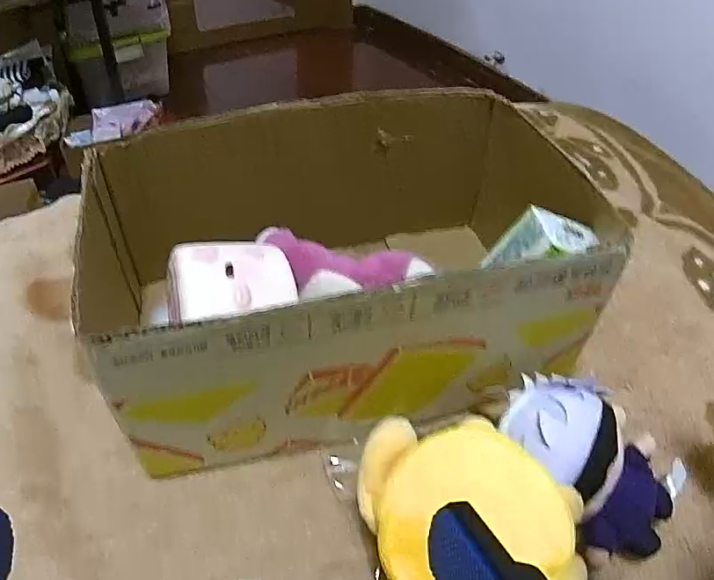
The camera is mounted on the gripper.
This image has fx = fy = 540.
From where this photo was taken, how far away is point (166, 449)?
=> 22.6 cm.
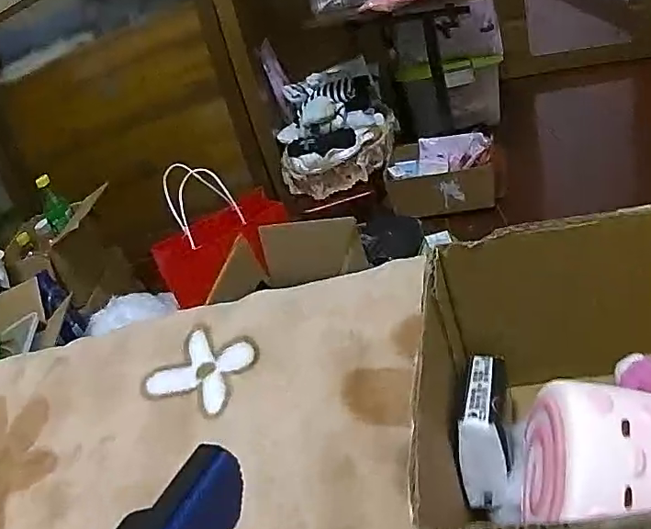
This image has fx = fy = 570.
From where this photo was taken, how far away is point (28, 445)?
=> 40.4 cm.
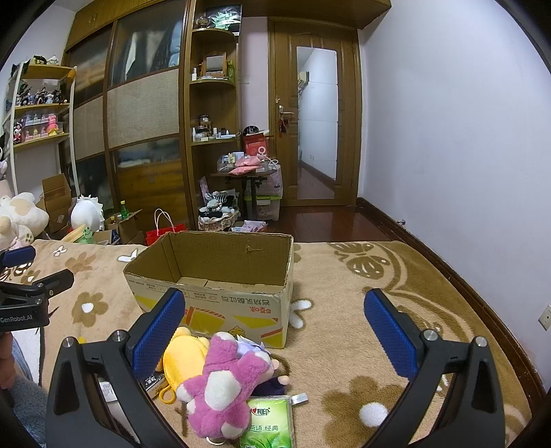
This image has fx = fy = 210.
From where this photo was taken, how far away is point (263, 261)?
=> 37.1 cm.
